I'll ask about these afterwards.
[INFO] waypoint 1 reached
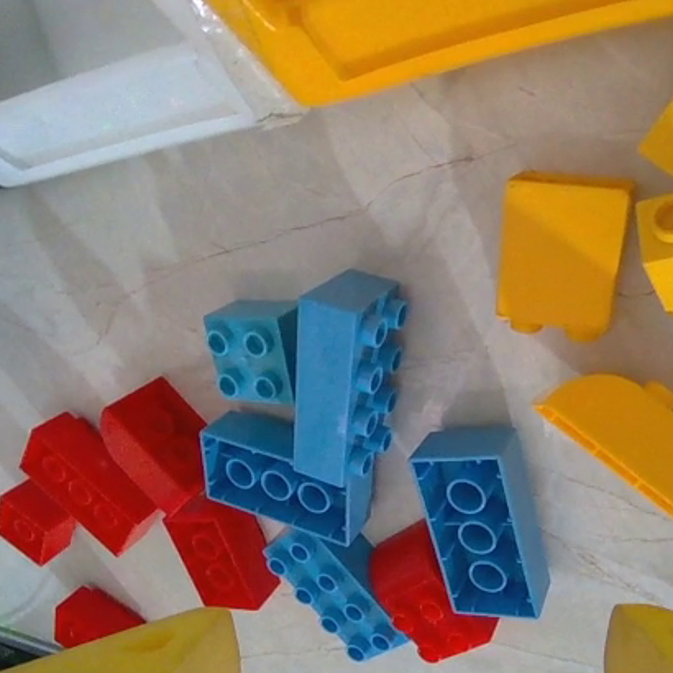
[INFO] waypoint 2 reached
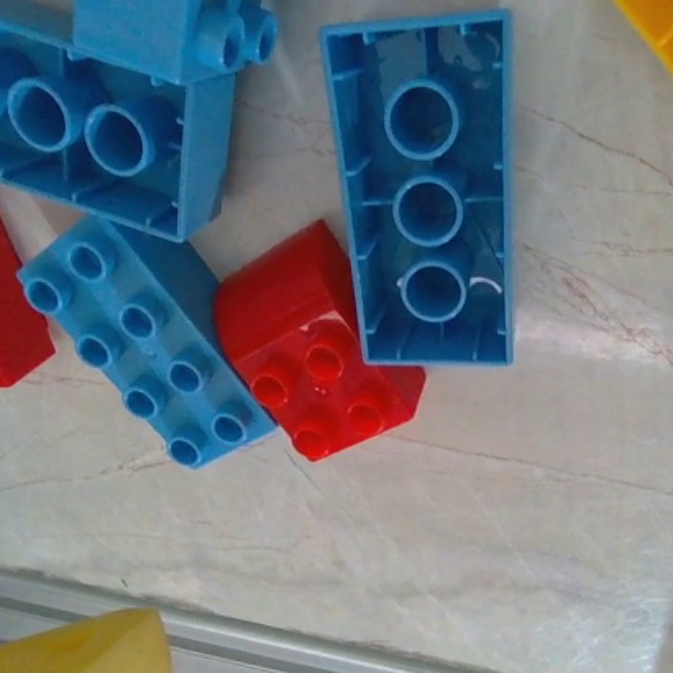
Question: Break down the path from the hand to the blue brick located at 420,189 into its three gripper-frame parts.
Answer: 0.000 m right, 0.053 m up and 0.061 m forward in the hand's frame.

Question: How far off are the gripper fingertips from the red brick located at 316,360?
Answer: Close to 0.069 m.

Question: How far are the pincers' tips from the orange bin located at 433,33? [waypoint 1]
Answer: Around 0.121 m to the orange bin located at 433,33.

